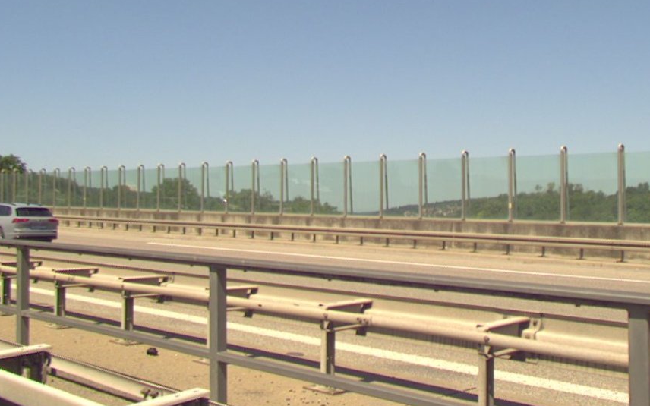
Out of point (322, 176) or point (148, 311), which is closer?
point (148, 311)

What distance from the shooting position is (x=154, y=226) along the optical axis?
39.6 metres

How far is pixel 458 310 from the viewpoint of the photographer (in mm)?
11284

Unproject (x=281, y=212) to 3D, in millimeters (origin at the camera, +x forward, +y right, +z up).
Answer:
(34443, -1951, -380)

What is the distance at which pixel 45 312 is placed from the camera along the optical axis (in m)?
9.51

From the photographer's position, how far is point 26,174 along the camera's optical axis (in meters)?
52.8

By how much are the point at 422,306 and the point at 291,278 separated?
531 centimetres

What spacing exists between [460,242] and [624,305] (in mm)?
13956

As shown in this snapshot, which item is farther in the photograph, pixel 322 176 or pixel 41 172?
pixel 41 172

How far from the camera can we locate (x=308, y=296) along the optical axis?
12.8m

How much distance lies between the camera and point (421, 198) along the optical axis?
28881 millimetres

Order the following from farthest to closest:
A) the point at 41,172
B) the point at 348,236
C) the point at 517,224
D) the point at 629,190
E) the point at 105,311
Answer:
the point at 41,172 → the point at 348,236 → the point at 517,224 → the point at 629,190 → the point at 105,311

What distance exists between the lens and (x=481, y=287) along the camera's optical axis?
1497cm

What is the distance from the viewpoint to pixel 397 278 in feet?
55.2

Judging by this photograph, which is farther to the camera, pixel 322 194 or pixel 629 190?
pixel 322 194

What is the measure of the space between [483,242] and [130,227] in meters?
22.2

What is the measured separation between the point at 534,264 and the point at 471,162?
17.0 feet

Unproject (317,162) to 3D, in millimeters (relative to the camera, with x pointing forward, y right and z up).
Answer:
(33211, -316, 1756)

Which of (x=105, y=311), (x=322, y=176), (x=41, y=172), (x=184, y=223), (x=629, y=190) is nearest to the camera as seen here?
(x=105, y=311)

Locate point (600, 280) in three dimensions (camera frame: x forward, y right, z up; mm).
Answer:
(17649, 6526, -1782)

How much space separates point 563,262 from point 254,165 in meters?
17.2

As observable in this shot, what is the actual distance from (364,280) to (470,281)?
2.30 meters

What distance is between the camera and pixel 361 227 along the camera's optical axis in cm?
3107
